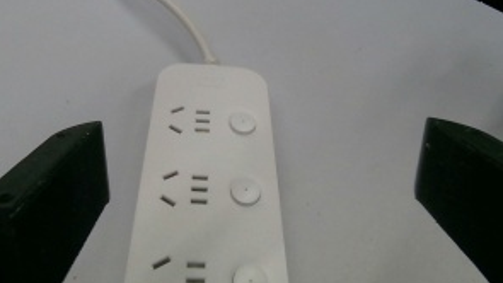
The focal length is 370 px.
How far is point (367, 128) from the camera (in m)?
0.255
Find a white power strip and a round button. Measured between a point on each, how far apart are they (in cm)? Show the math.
White power strip: pixel (207, 273), depth ≈ 15.2 cm
Round button: pixel (244, 188), depth ≈ 17.8 cm
Difference across the image ≈ 3.5 cm
Depth difference = 17.8 - 15.2 = 2.6 cm
Straight-line distance = √(difference across the image² + depth difference²) = √(3.5² + 2.6²) = 4.4 cm
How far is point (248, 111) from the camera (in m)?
0.212
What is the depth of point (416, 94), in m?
0.283
